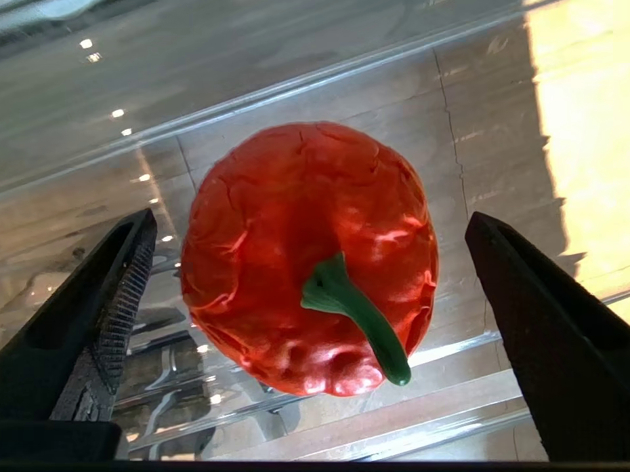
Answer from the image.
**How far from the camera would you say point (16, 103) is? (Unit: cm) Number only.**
19.3

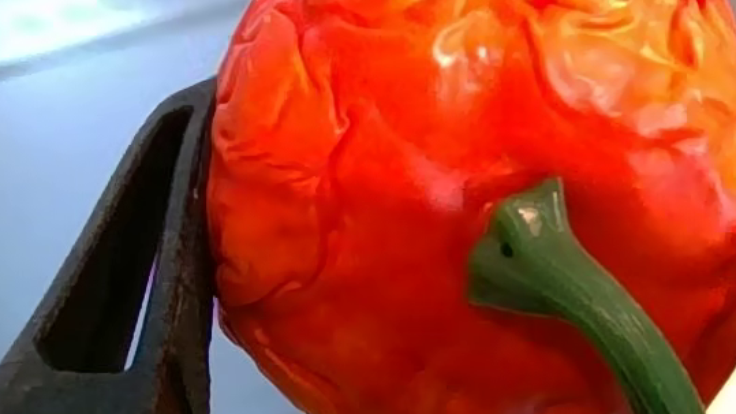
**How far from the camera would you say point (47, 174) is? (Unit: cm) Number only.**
69.5

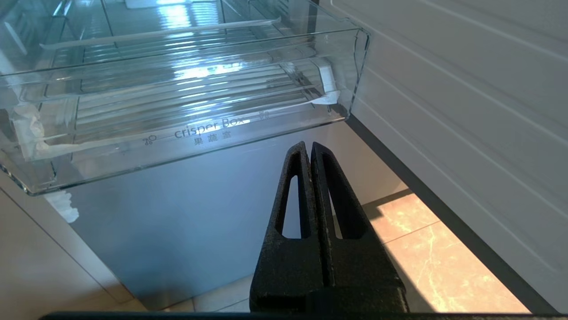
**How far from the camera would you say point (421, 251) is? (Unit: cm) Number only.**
124.6

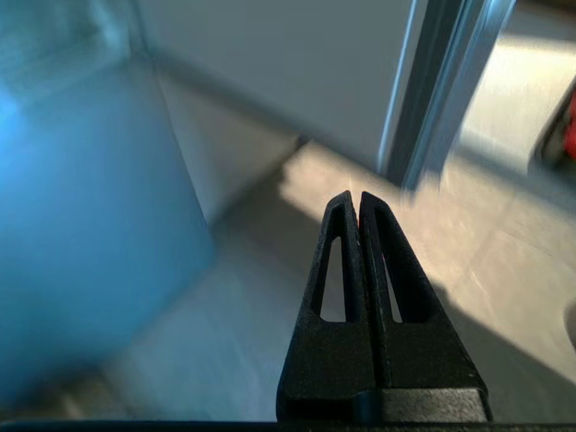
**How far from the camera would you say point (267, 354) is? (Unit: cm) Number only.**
115.9

